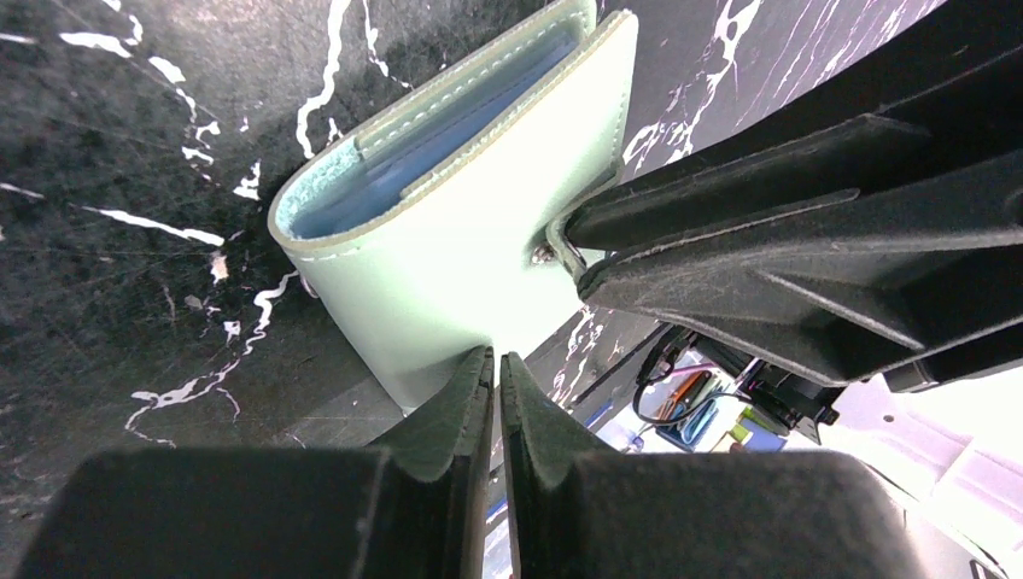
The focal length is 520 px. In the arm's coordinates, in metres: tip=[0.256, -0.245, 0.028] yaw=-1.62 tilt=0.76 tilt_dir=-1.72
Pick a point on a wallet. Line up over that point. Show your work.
Wallet: pixel (414, 216)
Where the gripper would land: (457, 322)
Offset right in the picture ~ -0.017 m
Offset up in the picture ~ 0.070 m
Picture right, in the arm's axes = (cos(yaw), sin(yaw)) = (cos(-1.62), sin(-1.62)) = (-0.049, -0.999)
Picture up, in the arm's axes = (-sin(yaw), cos(yaw)) = (0.999, -0.049)
Move = offset right * picture right + offset up * picture up = -0.017 * (-0.049, -0.999) + 0.070 * (0.999, -0.049) = (0.071, 0.014) m
New position = tip + move = (0.256, -0.245) + (0.071, 0.014) = (0.327, -0.231) m
Distance to move = sqrt(0.071**2 + 0.014**2) = 0.072 m
Already lined up (within 0.02 m)? 0.072 >= 0.02, so no
